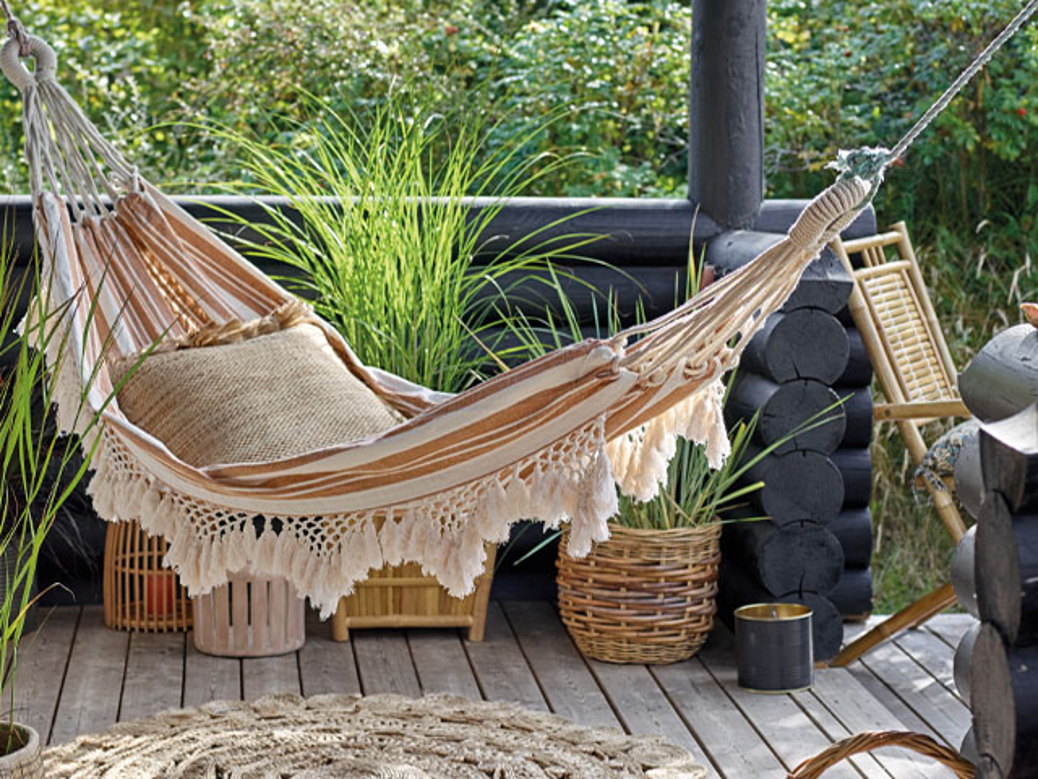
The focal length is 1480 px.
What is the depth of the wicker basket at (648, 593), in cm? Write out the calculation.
Edges: (556, 591), (717, 591)
Physical size ~ 34.9 cm
Apparent size = 717 - 556 = 161 px
Depth = focal length * physical size / apparent size = 1480 * 34.9 / 161 = 320.8 cm
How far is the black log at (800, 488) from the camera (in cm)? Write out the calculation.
Edges: (744, 480), (843, 480)
Physical size ~ 21.4 cm
Apparent size = 843 - 744 = 99 px
Depth = focal length * physical size / apparent size = 1480 * 21.4 / 99 = 319.9 cm
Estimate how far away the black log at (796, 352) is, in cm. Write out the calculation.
Edges: (746, 348), (850, 348)
Physical size ~ 22.1 cm
Apparent size = 850 - 746 = 104 px
Depth = focal length * physical size / apparent size = 1480 * 22.1 / 104 = 314.5 cm
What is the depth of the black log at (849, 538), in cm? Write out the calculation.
Edges: (851, 510), (851, 569)
Physical size ~ 14.0 cm
Apparent size = 569 - 510 = 59 px
Depth = focal length * physical size / apparent size = 1480 * 14.0 / 59 = 351.2 cm
